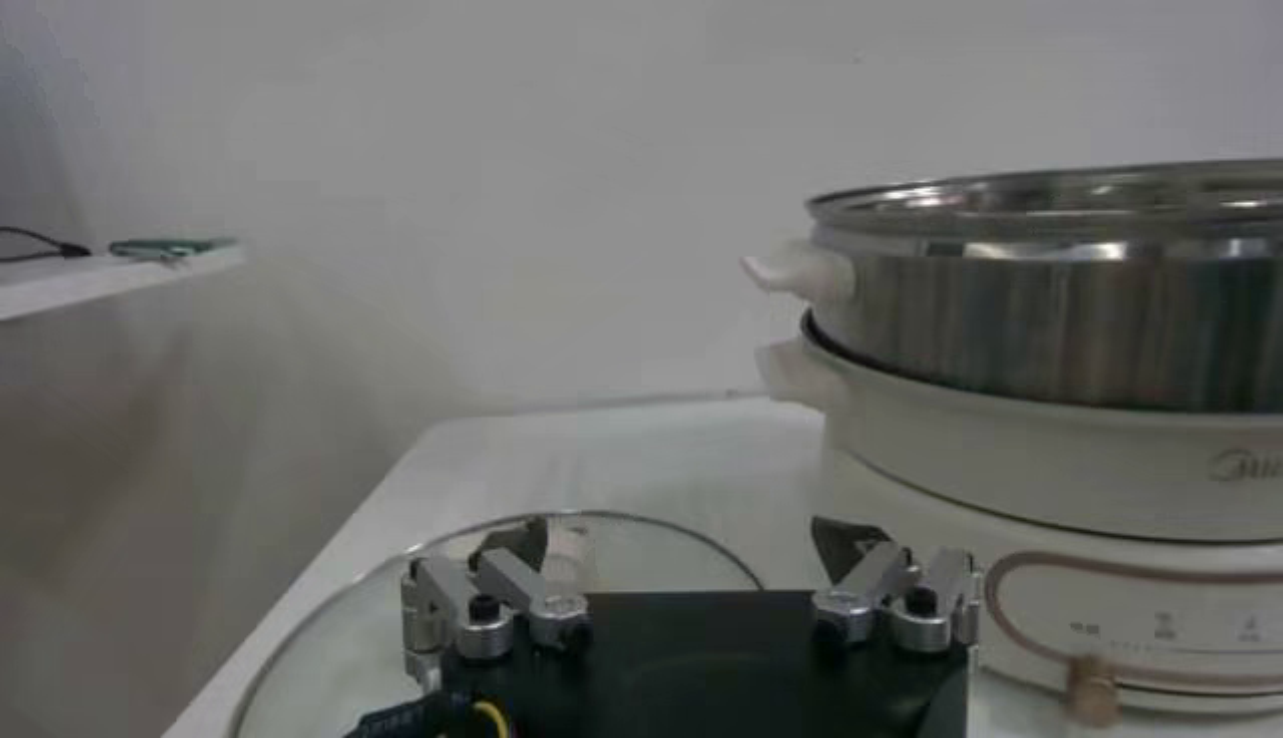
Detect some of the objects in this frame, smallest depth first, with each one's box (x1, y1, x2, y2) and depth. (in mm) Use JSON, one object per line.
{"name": "stainless steel steamer pot", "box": [802, 160, 1283, 413], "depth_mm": 223}
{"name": "white electric cooker", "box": [744, 162, 1283, 724], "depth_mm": 245}

